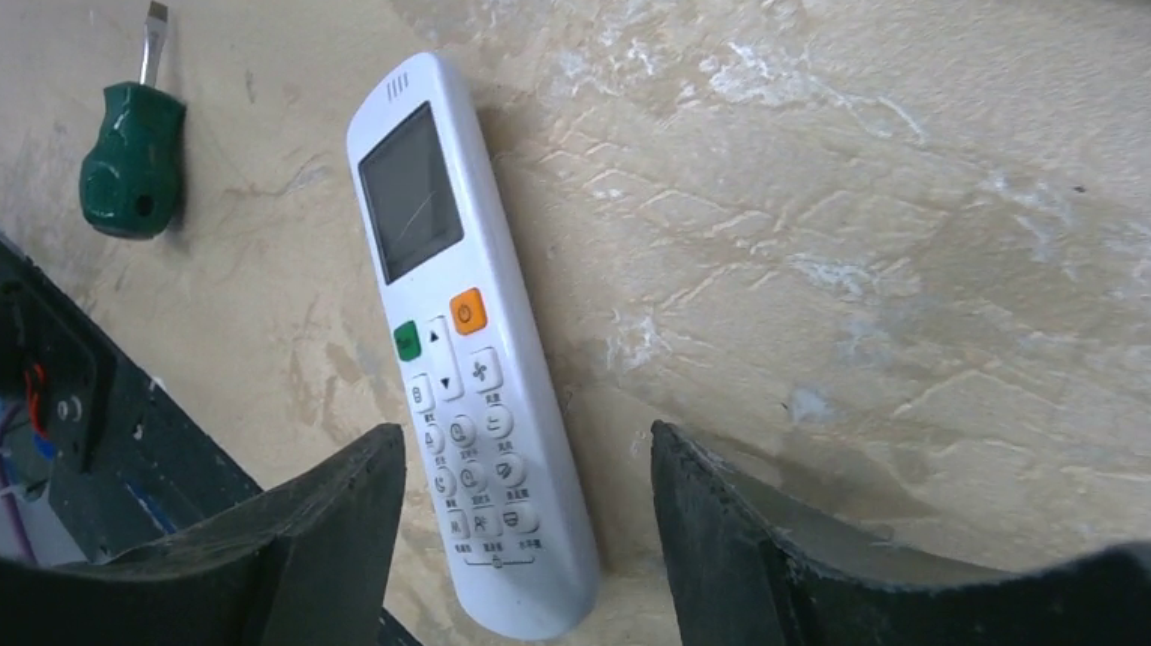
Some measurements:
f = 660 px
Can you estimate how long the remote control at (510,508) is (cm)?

14.4 cm

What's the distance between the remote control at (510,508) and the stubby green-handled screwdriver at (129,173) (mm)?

207 mm

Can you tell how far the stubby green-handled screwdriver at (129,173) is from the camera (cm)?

25.0 cm

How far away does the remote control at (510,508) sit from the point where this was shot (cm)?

15.1 cm

